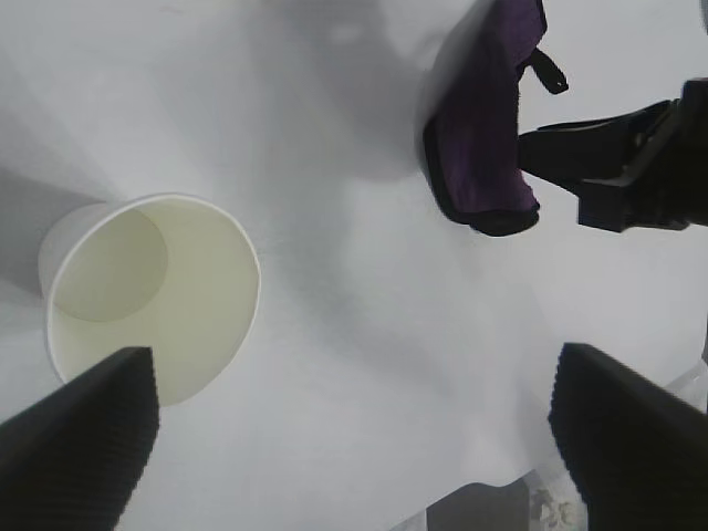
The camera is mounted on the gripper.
Q1. Checking: how far is the spot at pixel (637, 386) from my camera right now? Answer in a sentence.
A1. Its depth is about 0.099 m.

Q2. What is the true 3D distance from the spot at pixel (52, 187) to the spot at pixel (269, 29)? Tell me briefly.
A2. Close to 0.117 m.

Q3. Depth check: which is nearer the camera, the spot at pixel (52, 187) or the spot at pixel (269, 29)? Answer in a sentence.
A3. The spot at pixel (52, 187) sits closer.

Q4. How far away does the spot at pixel (181, 59) sit from the point where this was shot? Tell me briefly.
A4. Roughly 0.243 m from the viewpoint.

Q5. Depth-wise, the spot at pixel (585, 100) or the spot at pixel (228, 52): which comes first? Answer in a sentence.
A5. The spot at pixel (228, 52) sits closer.

